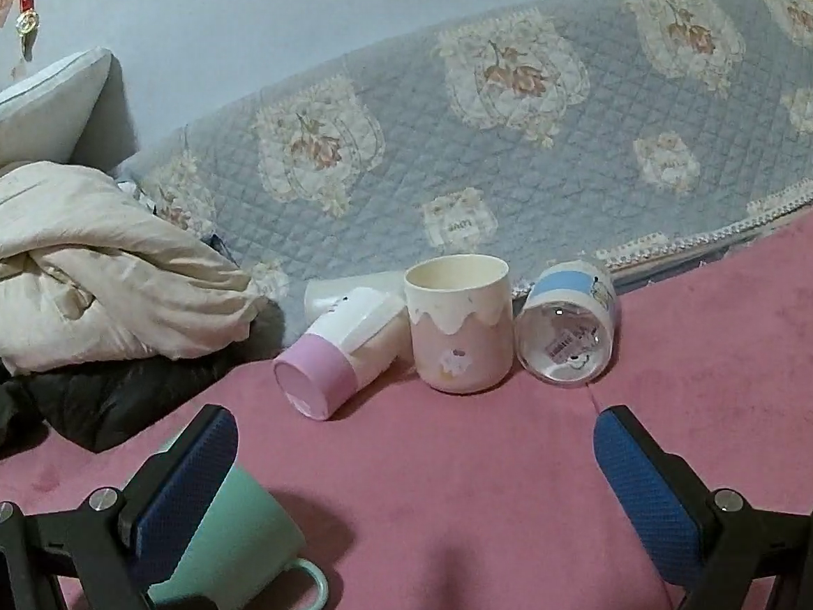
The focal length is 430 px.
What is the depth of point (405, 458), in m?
0.27
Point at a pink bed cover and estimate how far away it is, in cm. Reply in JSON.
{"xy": [437, 555], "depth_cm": 19.2}
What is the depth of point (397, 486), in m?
0.25
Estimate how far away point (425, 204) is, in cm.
55.0
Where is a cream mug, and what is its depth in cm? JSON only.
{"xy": [457, 296], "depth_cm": 29.9}
